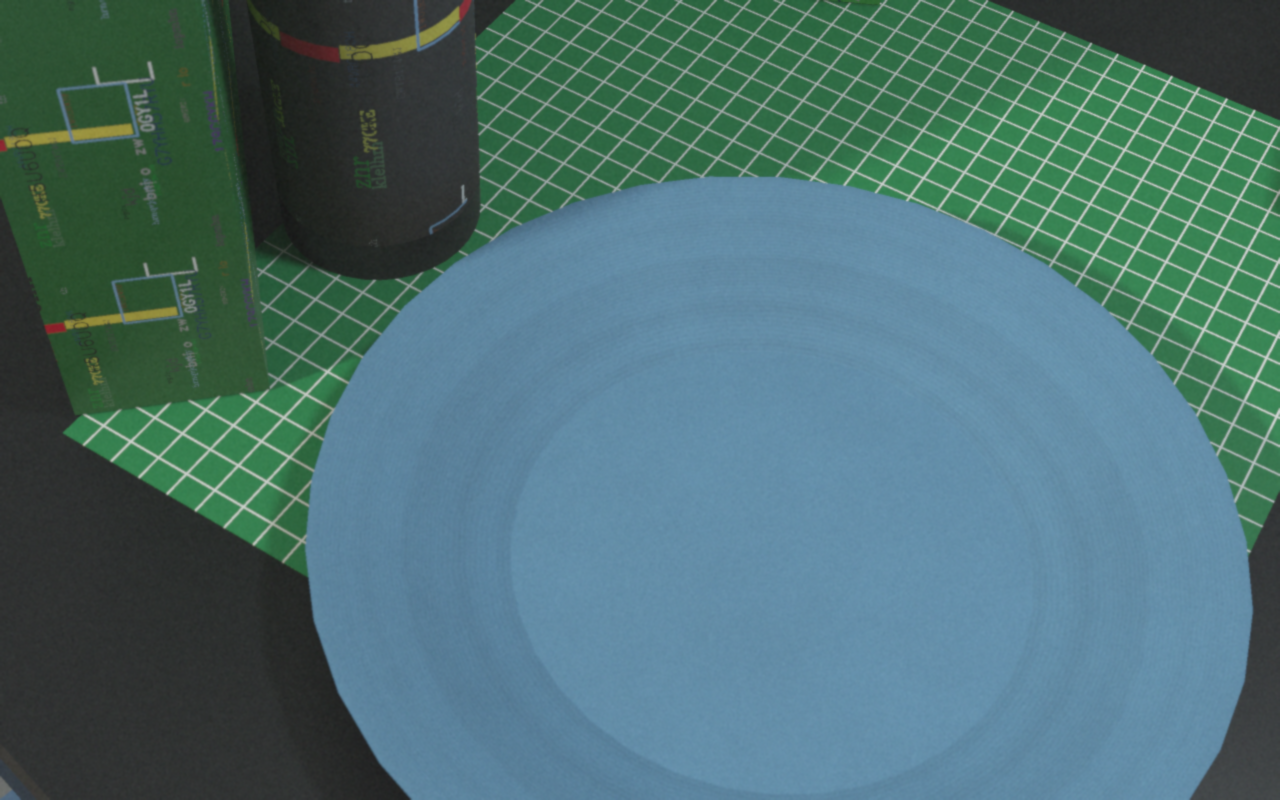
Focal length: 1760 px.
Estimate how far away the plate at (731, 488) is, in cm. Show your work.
Physical size ≈ 23.9 cm
Endpoints: (311, 488), (1230, 488)
Size in pixels = 1230 − 311 = 919 px
Distance = focal length × physical size ÷ size in pixels = 1760 × 23.9 ÷ 919 = 45.8 cm
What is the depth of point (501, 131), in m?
0.565
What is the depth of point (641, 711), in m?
0.436
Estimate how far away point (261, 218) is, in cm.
53.7
